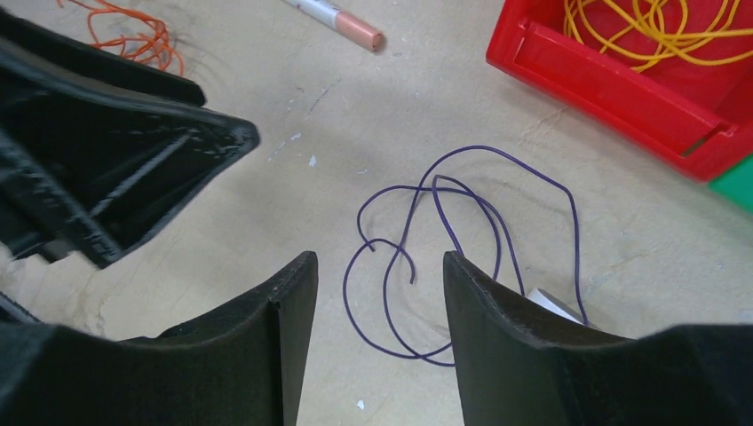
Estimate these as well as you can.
Tell me how much farther the gripper must advance to line up with the red bin @ (605,84).
A. 37 mm B. 75 mm C. 9 mm D. 18 mm
B
Does the red bin @ (605,84) sit on the left-hand side of the gripper in this picture?
A. Yes B. No
B
